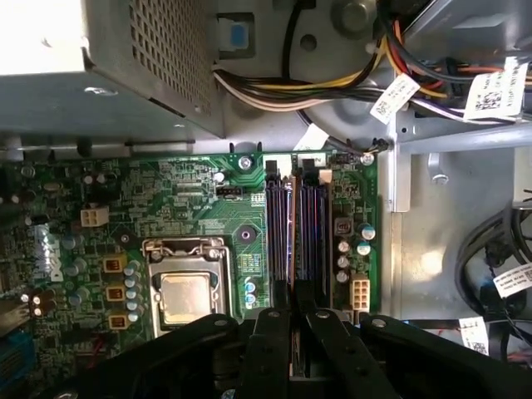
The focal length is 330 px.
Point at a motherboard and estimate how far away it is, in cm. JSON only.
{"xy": [122, 249], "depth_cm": 20.3}
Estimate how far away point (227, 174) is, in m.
0.197
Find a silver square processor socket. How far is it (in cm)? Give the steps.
Pixel: (185, 303)
Endpoints: (161, 298), (210, 298)
Span in the image = 210 − 161 = 49 px
Physical span ≈ 3.0 cm
Depth = focal length × physical span ÷ span in the image = 330 × 3.0 ÷ 49 = 20.2 cm
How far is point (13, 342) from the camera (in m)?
0.202
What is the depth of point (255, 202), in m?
0.199
